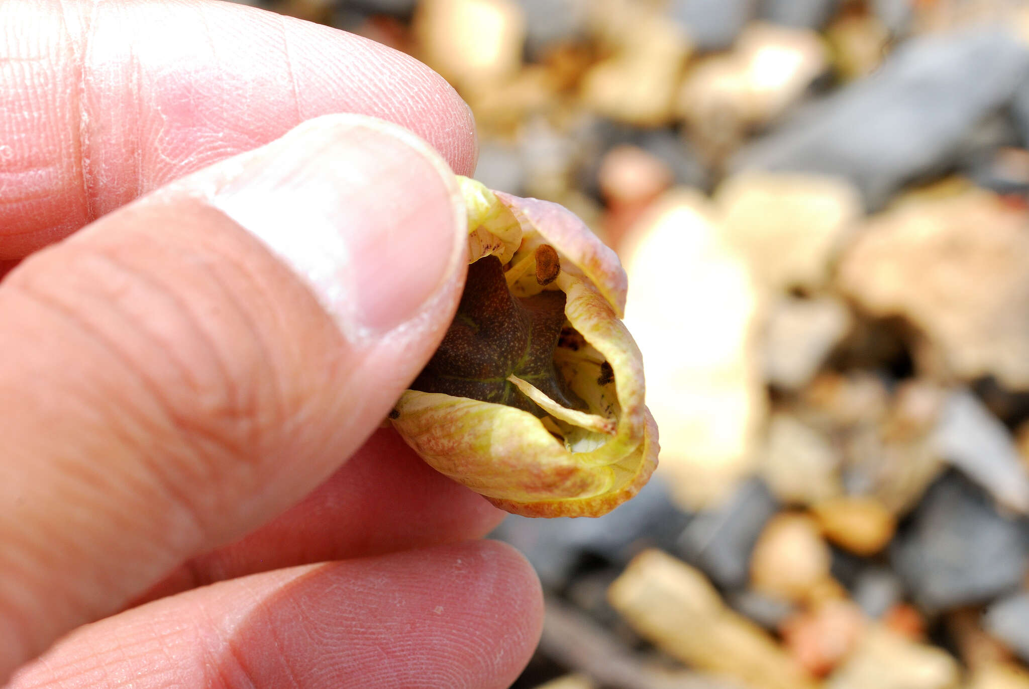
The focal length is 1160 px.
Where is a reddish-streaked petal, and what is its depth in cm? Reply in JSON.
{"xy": [572, 244], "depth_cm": 7.7}
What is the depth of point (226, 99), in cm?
10.2
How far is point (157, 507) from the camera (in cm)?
6.6
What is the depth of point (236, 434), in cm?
6.7
